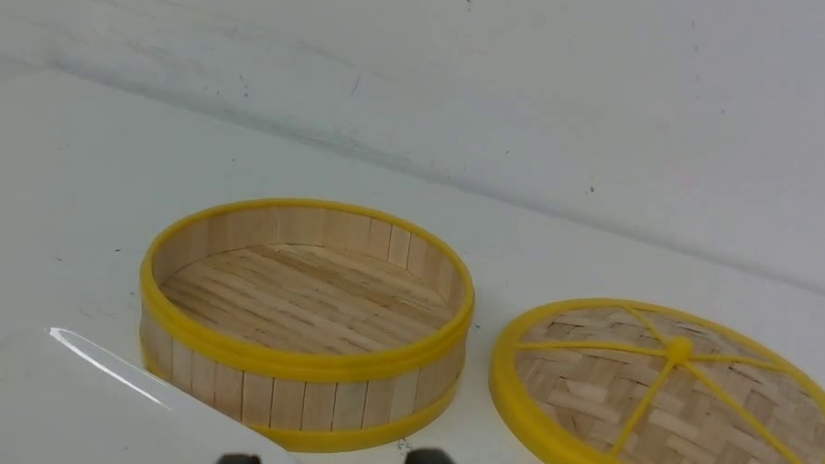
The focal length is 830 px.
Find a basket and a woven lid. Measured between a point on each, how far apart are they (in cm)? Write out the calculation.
Basket: pixel (304, 323), depth ≈ 56.1 cm
Woven lid: pixel (637, 387), depth ≈ 51.4 cm
Offset in the image plane ≈ 20.9 cm
Depth offset = 56.1 - 51.4 = 4.7 cm
Straight-line distance = sqrt(offset in the image plane^2 + depth offset^2) = sqrt(20.9^2 + 4.7^2) = 21.4 cm
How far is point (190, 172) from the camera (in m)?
0.851
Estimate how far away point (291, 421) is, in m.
0.480
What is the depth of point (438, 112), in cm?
85.7
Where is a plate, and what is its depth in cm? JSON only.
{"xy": [39, 422], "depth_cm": 48.8}
